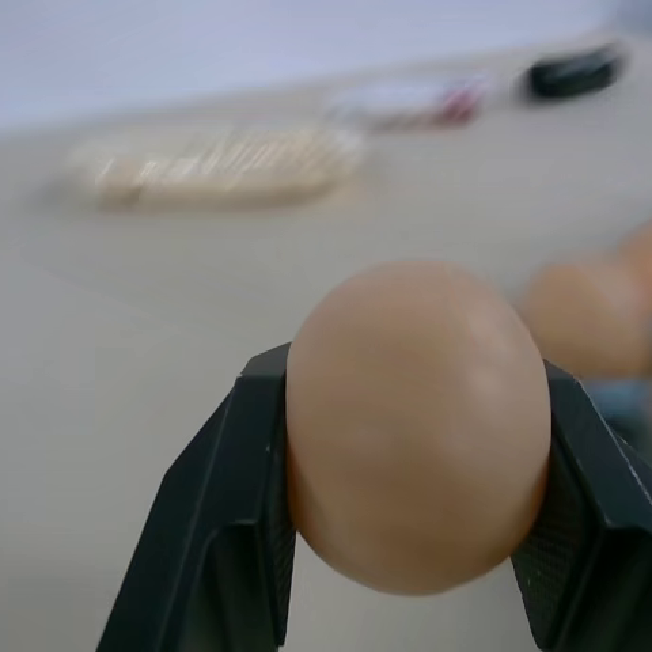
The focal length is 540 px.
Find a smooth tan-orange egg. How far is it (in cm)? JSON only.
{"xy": [417, 390], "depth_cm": 6.3}
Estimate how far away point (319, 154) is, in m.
0.349
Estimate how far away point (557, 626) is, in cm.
6.5
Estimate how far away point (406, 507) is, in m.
0.062
